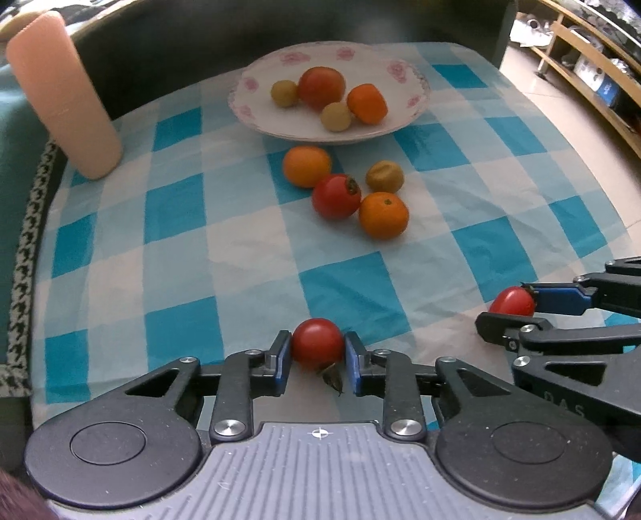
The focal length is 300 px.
### Which of the surface at (122, 332) and the surface at (545, 173) is at the greater distance from the camera?
A) the surface at (545, 173) B) the surface at (122, 332)
A)

### I'm wondering how far the surface at (562, 227) is from the surface at (382, 34).
A) 50.0 centimetres B) 133.4 centimetres C) 81.7 centimetres D) 30.6 centimetres
D)

### Tell me the distance from the camera to the surface at (526, 177).
A) 159.9 centimetres B) 21.3 centimetres C) 81.7 centimetres D) 41.7 centimetres
B)

### Which is more close to camera, the surface at (88, 398) or the surface at (382, 34)?
A) the surface at (382, 34) B) the surface at (88, 398)
B)

